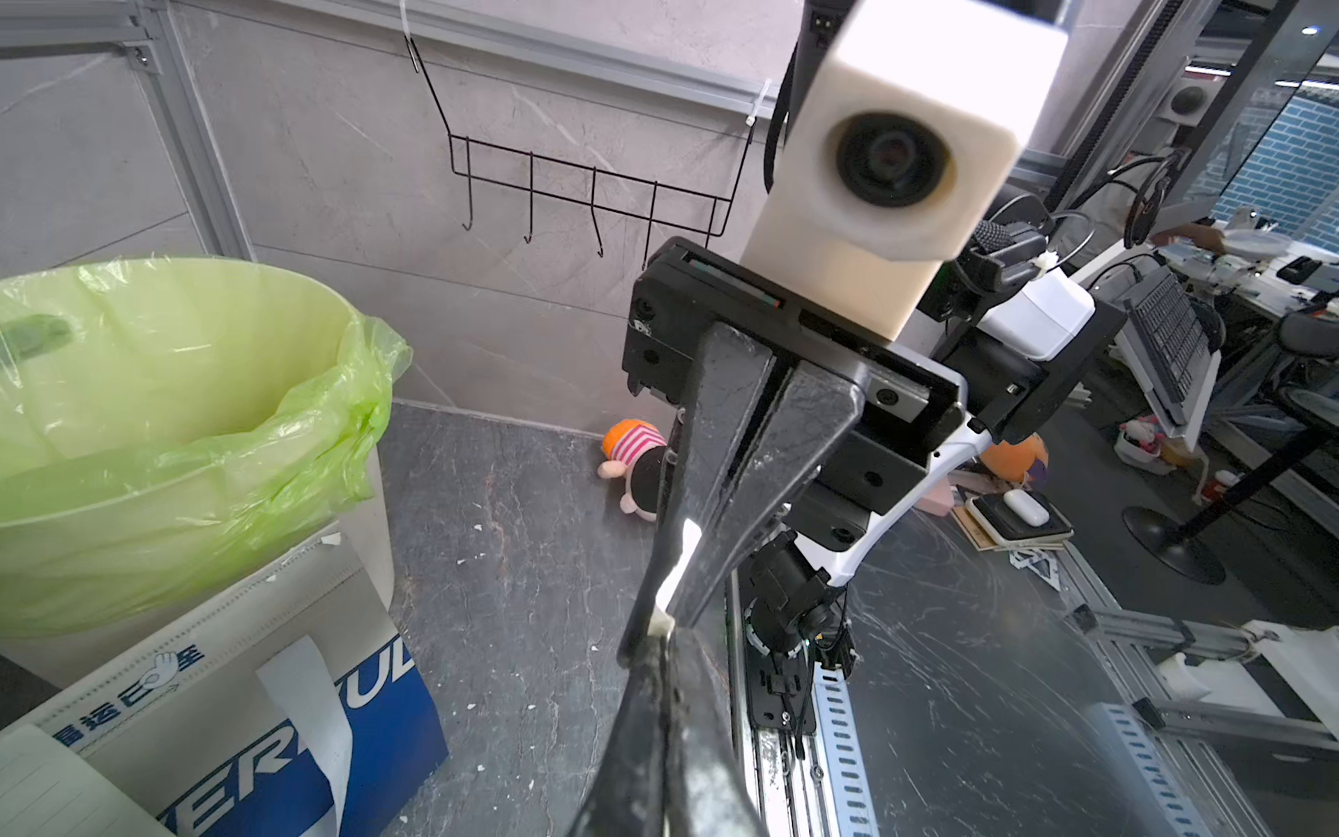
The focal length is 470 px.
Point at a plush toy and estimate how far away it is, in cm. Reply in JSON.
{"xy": [634, 443], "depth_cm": 68.0}
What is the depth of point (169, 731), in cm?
22.8
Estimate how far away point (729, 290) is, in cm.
14.1
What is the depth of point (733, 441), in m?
0.117
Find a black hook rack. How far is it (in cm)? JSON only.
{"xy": [453, 137], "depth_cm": 55.7}
